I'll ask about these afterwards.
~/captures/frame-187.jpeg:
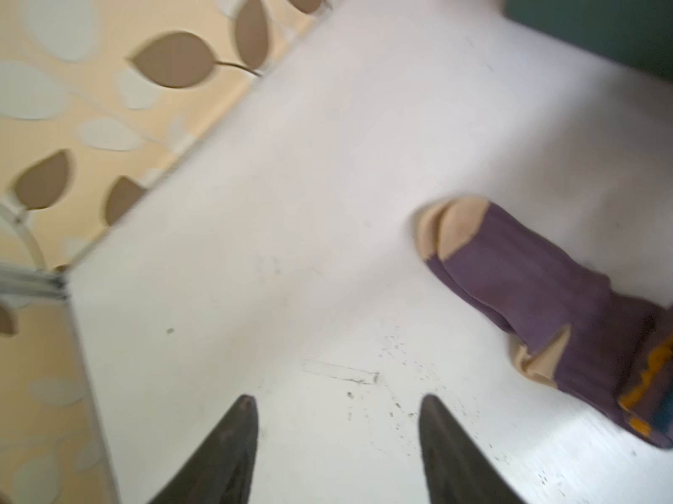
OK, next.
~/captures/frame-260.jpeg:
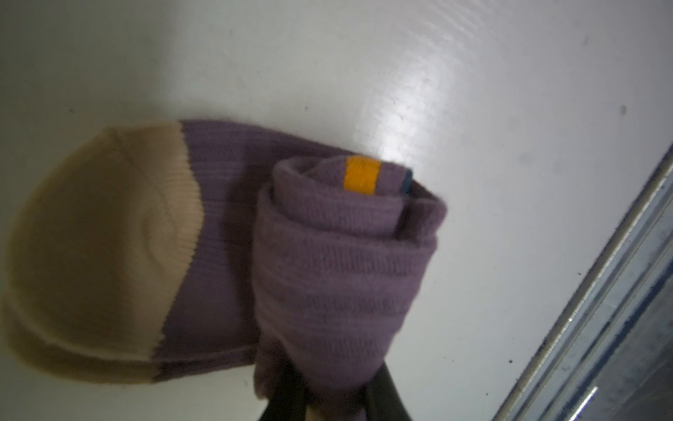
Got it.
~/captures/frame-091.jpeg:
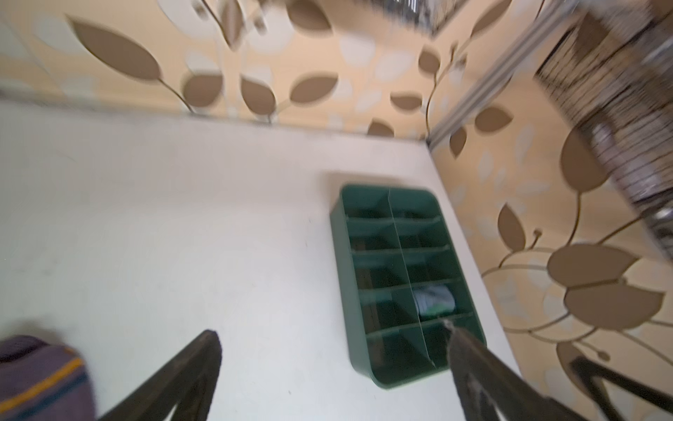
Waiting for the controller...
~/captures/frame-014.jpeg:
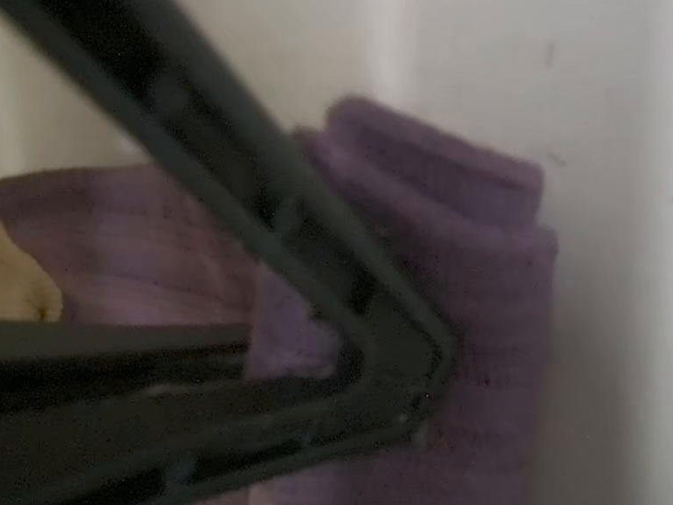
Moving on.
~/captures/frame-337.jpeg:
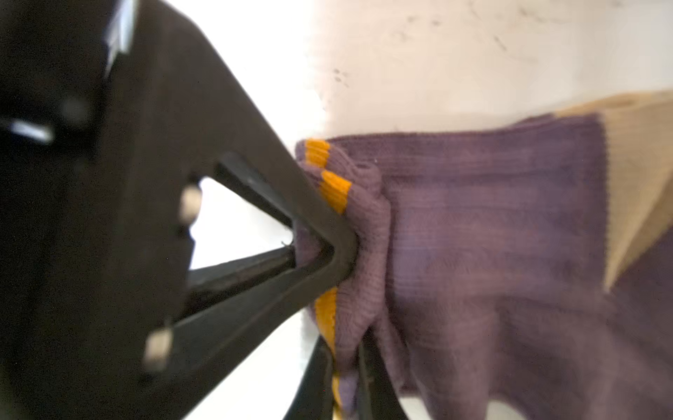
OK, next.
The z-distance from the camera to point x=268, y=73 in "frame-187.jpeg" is 465 mm.
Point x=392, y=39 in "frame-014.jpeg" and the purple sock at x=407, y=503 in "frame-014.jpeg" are 69 mm apart.
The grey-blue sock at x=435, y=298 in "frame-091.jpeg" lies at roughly 437 mm from the camera.
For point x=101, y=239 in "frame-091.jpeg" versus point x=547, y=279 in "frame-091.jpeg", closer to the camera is point x=101, y=239 in "frame-091.jpeg".
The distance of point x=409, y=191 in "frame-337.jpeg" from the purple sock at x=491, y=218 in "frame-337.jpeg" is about 30 mm.
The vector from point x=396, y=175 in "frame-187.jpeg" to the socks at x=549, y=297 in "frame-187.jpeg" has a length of 196 mm.
